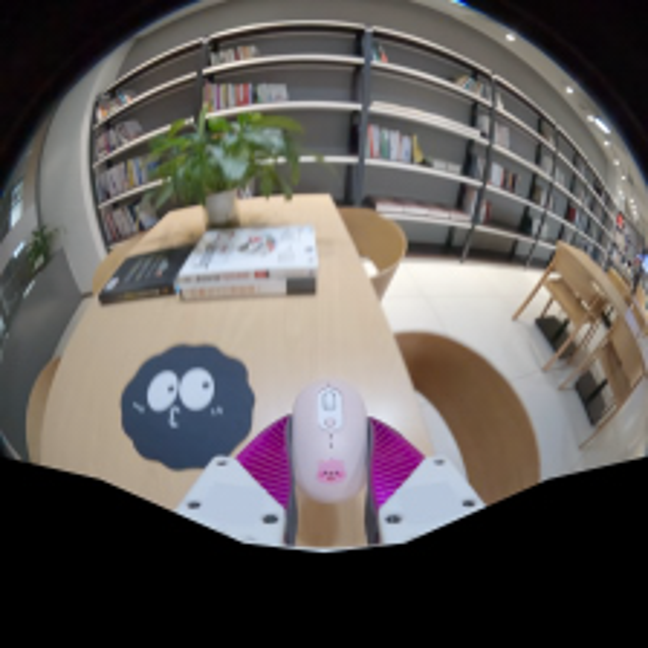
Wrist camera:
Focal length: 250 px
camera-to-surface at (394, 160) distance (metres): 1.6
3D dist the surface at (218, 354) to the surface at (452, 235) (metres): 2.6
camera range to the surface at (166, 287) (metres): 0.4
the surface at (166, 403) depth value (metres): 0.3
